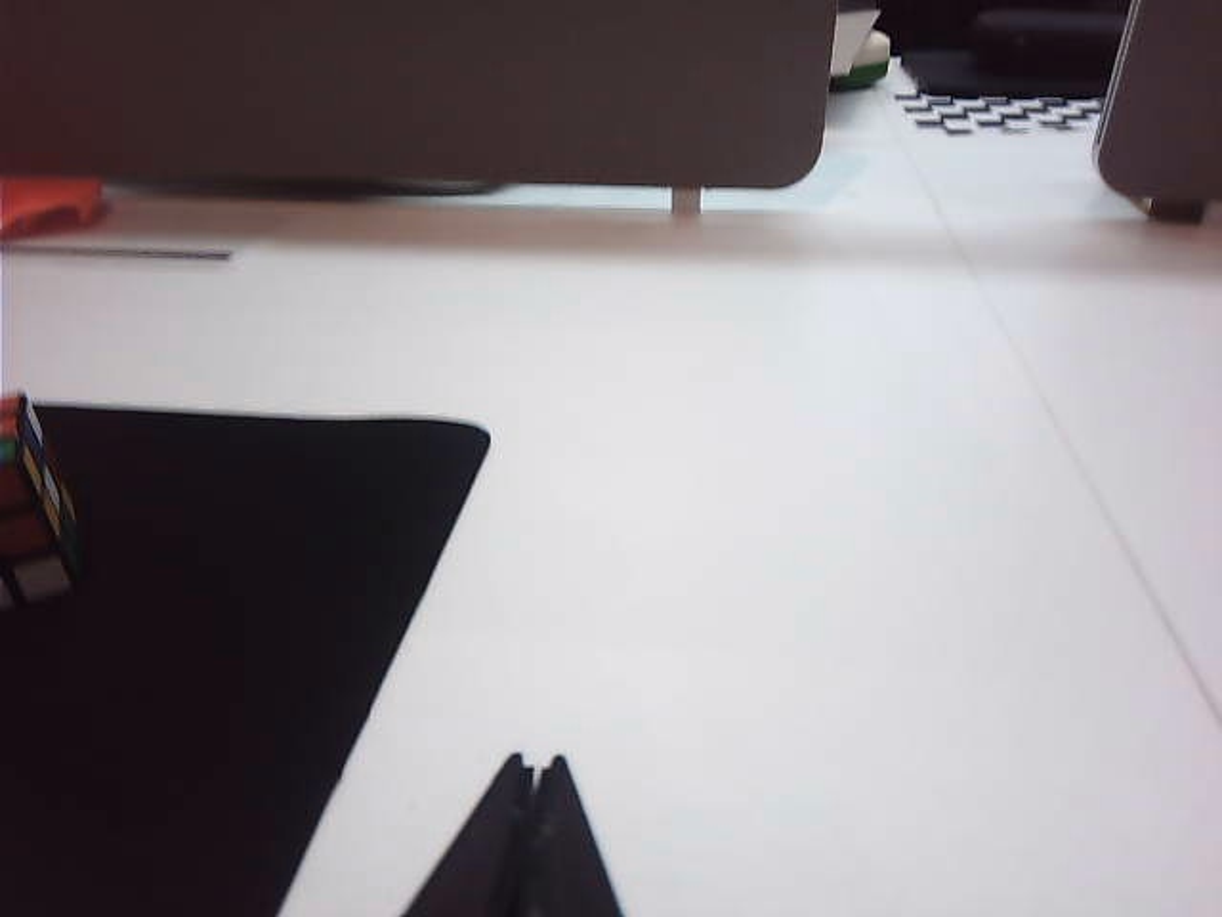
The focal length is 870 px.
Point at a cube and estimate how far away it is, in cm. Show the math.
Location: (41, 549)
Edge pixels: (40, 423), (40, 598)
Size in pixels = 598 − 423 = 175 px
Physical size ≈ 7.0 cm
Distance = focal length × physical size / size in pixels = 870 × 7.0 / 175 = 34.8 cm
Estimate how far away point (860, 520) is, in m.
0.367
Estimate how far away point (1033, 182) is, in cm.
77.4
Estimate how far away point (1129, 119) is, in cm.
63.7
